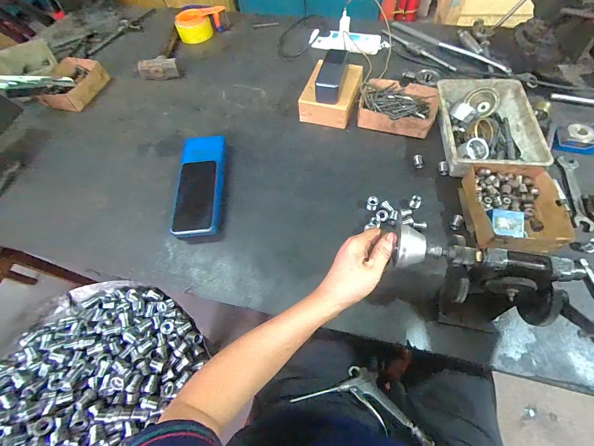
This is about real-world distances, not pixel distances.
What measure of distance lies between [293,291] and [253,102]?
523mm

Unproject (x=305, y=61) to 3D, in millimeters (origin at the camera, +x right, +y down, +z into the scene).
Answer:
(28, -495, 840)

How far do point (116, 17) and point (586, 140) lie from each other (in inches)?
57.59

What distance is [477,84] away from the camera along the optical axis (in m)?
0.620

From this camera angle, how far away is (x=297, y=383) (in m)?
0.547

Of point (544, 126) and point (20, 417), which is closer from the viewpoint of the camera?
point (20, 417)

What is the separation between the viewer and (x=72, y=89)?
80.1cm

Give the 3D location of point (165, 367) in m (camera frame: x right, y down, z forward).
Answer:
(-0.211, 0.230, 0.450)

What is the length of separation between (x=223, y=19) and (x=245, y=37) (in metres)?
0.103

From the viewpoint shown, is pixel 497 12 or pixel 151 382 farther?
pixel 497 12

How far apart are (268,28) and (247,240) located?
0.789 m

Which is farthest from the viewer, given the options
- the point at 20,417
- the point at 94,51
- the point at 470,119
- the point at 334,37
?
the point at 94,51

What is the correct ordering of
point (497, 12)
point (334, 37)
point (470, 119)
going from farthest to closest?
1. point (497, 12)
2. point (334, 37)
3. point (470, 119)

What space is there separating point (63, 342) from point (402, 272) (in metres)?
0.574

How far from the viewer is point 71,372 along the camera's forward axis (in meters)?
0.436

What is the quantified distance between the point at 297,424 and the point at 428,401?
0.780 feet

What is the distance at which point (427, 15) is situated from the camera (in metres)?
1.961

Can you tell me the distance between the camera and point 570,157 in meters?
0.580

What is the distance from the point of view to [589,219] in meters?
0.504

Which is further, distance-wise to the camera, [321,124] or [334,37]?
[334,37]

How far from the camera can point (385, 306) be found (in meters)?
0.464

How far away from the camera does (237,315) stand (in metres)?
1.082

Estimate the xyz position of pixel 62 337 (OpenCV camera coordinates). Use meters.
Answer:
(-0.391, 0.191, 0.472)
